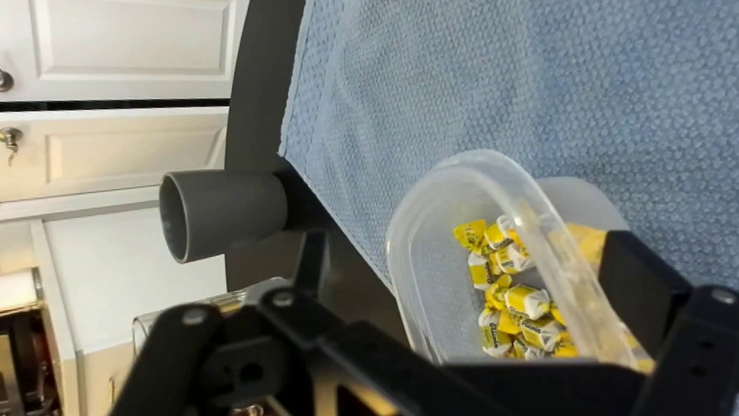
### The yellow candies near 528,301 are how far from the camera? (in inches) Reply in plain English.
The camera sees the yellow candies near 528,301 at a depth of 10.3 inches.

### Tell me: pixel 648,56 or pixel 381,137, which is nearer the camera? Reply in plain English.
Weighing pixel 648,56 against pixel 381,137 for camera distance, the nearer is pixel 648,56.

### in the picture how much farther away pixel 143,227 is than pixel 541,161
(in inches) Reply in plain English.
Along the depth axis, pixel 143,227 lies beyond pixel 541,161 by 68.9 inches.

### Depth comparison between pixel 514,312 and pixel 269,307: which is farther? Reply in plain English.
Between pixel 514,312 and pixel 269,307, the object deeper in the scene is pixel 514,312.

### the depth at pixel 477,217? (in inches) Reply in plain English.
Pixel 477,217 sits 11.8 inches from the camera.

